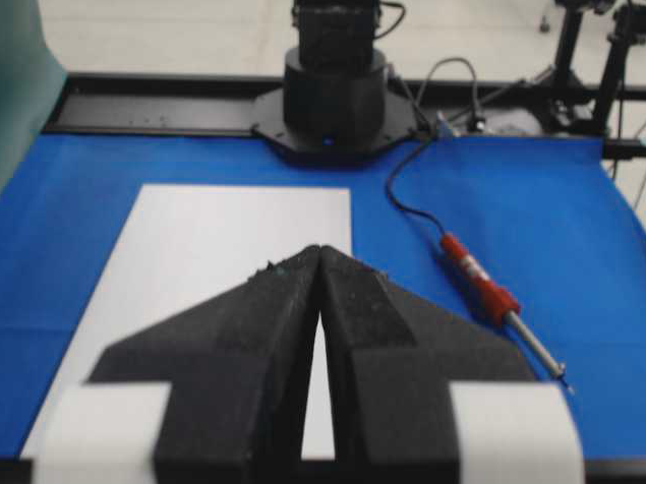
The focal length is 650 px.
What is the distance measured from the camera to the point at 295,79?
75.5cm

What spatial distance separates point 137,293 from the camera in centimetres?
56.5

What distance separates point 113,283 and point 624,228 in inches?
19.99

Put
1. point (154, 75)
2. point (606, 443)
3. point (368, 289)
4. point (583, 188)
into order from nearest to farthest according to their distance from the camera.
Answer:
point (368, 289) < point (606, 443) < point (583, 188) < point (154, 75)

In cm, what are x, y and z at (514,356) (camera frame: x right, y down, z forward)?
(2.3, 1.4, 7.7)

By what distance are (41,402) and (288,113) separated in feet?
1.527

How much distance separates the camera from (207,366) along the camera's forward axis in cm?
7.5

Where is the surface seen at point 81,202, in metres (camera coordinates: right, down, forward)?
(-0.260, -0.042, 0.692)

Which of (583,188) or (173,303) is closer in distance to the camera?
(173,303)

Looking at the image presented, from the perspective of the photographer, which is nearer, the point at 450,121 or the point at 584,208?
the point at 584,208

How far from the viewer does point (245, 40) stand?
1763 millimetres

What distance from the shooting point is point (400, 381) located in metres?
0.073

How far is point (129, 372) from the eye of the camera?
2.91 inches

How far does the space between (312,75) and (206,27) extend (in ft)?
4.079

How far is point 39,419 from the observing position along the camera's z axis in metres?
0.450

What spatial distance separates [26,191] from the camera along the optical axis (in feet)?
2.334

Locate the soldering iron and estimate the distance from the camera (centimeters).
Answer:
(490, 295), 53.9 centimeters

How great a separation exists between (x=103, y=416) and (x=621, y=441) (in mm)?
458
